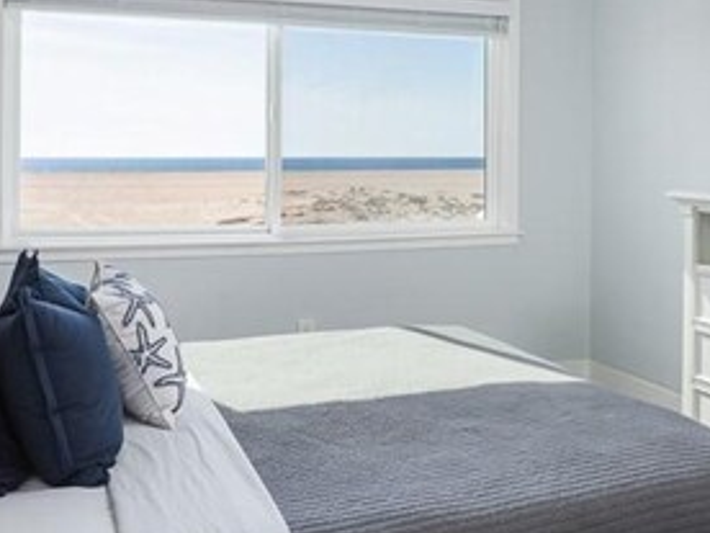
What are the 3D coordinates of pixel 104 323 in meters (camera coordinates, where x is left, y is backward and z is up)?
(0.59, -2.14, -0.13)

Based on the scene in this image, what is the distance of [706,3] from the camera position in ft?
12.4

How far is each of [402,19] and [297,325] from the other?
1578 millimetres

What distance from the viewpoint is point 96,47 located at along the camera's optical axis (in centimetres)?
391

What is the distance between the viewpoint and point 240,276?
4116 millimetres

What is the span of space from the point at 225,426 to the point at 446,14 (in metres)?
2.80

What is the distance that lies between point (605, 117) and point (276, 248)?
6.11 feet

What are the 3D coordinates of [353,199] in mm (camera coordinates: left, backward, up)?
(3, -4399, 343)

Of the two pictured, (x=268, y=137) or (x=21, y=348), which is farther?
(x=268, y=137)

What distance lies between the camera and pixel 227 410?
2.36 meters

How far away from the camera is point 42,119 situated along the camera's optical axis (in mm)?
3869

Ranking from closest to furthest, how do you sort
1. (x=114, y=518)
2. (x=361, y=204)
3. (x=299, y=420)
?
(x=114, y=518) → (x=299, y=420) → (x=361, y=204)

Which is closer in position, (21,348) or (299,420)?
(21,348)

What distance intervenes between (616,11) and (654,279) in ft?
4.55

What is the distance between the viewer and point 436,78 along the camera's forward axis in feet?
14.7

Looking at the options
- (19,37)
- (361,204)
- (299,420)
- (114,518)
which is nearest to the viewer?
(114,518)

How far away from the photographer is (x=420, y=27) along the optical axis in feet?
14.1

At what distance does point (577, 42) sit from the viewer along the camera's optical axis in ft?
15.0

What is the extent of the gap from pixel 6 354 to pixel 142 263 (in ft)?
7.31

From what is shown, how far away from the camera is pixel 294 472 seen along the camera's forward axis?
6.28 feet

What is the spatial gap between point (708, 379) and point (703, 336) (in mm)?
160

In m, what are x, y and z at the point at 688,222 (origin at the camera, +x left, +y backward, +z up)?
(-1.28, -3.32, 0.17)
